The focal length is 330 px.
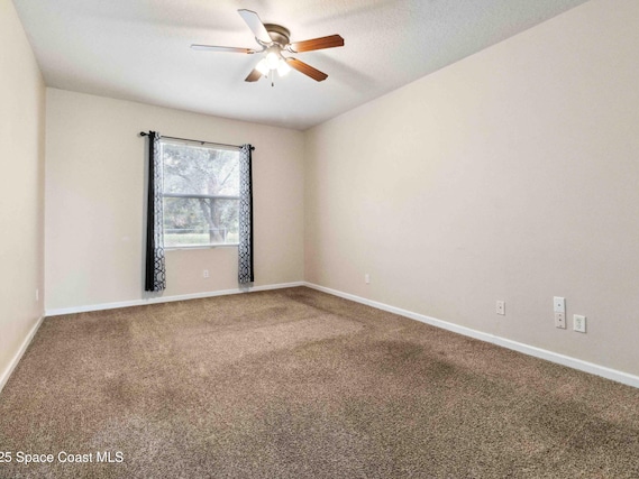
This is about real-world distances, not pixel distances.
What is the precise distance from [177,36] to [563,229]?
10.8ft

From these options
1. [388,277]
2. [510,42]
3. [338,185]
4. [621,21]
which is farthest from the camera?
[338,185]

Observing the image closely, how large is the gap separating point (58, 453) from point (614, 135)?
3.46 meters

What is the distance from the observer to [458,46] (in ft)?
9.08

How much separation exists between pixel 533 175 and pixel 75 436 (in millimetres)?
3245

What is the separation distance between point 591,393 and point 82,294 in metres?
4.82

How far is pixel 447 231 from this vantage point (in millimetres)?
3164

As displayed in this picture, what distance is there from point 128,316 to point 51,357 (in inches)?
45.0

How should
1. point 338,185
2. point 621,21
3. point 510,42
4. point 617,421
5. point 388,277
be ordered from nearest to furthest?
point 617,421
point 621,21
point 510,42
point 388,277
point 338,185

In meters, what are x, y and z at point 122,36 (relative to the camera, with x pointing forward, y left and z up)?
(2.73, 1.58, 1.64)

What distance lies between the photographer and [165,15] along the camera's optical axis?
2439 mm

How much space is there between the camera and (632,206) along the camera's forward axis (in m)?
1.99

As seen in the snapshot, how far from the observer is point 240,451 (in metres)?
1.47

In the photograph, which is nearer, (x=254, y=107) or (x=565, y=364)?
(x=565, y=364)

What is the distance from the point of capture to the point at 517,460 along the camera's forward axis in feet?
4.48

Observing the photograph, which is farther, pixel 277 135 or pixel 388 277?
pixel 277 135

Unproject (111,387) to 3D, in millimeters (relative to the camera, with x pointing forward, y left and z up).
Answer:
(2093, 1276, -913)

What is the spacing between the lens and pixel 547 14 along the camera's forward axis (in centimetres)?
231

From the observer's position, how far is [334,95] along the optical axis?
3.91 m

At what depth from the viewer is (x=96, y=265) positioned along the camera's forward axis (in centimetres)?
403

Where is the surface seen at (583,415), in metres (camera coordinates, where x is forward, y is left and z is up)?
(1.69, -1.38, -0.92)

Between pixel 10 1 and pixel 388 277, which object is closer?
pixel 10 1

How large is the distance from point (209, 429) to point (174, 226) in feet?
11.1
